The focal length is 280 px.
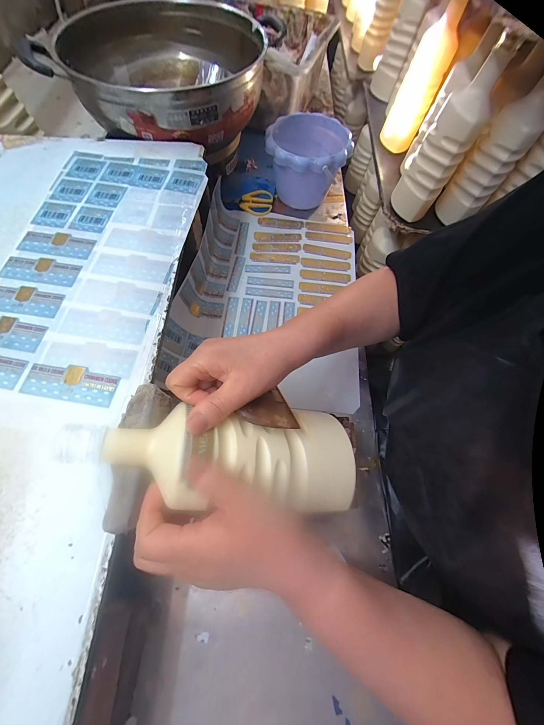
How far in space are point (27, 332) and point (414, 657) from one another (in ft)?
1.497

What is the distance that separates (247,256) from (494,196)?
476 millimetres

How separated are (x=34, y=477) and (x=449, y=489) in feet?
1.213

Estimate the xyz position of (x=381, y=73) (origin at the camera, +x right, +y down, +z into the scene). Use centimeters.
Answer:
(29.0, -76.3, 73.1)

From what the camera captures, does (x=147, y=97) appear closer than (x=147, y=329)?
No

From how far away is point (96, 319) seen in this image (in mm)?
312

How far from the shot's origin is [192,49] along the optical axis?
554 millimetres

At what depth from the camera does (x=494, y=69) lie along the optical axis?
382 mm

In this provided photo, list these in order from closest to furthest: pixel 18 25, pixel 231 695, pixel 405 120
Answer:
pixel 231 695
pixel 405 120
pixel 18 25

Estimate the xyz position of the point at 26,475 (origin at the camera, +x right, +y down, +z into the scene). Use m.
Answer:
(-0.222, 0.102, 0.250)

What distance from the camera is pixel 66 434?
217mm

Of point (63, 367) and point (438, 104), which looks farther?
point (438, 104)

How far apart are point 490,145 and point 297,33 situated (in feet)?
2.164

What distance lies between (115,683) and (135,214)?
499 millimetres

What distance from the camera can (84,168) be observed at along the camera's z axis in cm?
41.0

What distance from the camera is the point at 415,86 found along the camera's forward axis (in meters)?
0.631

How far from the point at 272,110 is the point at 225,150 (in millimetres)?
247

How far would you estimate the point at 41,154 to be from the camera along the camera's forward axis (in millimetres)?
425

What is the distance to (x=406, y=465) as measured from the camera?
285mm

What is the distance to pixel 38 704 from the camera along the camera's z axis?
0.192m

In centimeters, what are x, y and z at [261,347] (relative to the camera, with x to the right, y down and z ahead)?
(-0.9, -1.4, 24.4)

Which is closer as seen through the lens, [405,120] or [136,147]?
[136,147]

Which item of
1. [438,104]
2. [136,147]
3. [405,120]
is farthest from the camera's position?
[405,120]
